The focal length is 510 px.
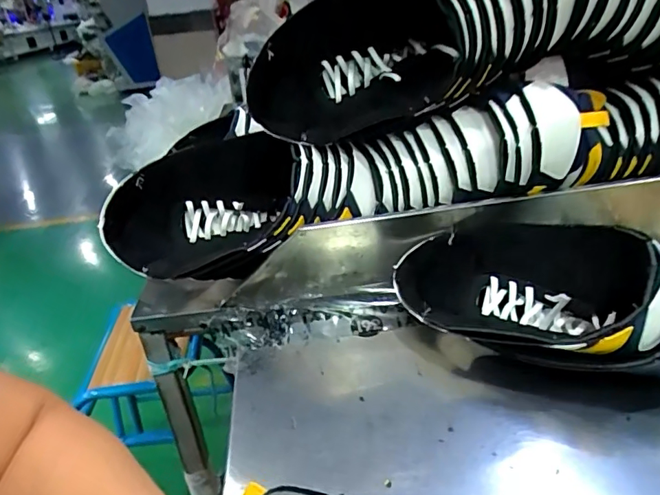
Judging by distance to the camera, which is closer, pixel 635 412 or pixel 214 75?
pixel 635 412

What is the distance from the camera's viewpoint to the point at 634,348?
16.27 inches

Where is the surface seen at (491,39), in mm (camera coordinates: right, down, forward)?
(152, -196, 477)

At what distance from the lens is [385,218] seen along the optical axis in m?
0.534

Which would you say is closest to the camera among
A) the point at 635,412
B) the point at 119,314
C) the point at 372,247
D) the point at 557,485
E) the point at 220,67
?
the point at 557,485

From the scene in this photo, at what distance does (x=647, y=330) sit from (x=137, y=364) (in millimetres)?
1048

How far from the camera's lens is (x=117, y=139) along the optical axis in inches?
75.46

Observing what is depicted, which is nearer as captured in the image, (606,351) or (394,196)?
(606,351)

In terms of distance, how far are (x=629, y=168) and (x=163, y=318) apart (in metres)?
0.570

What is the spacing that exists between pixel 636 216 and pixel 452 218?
226 millimetres

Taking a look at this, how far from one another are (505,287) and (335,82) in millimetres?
293

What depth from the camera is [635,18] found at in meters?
0.548

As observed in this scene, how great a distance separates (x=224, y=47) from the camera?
81.80 inches

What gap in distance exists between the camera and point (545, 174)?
53.5cm

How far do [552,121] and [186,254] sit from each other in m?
0.415

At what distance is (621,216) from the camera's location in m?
0.579

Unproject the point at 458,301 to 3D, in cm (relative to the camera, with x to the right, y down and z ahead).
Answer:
(12.9, 5.4, 50.8)

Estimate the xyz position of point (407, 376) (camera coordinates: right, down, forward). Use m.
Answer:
(0.072, 0.120, 0.473)

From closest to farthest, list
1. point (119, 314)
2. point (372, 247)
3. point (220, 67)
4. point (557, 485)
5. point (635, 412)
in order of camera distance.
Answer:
point (557, 485)
point (635, 412)
point (372, 247)
point (119, 314)
point (220, 67)

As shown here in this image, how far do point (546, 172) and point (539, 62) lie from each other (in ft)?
0.451

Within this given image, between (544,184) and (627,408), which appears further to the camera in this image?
(544,184)

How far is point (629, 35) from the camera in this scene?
0.568 m

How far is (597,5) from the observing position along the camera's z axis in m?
0.525
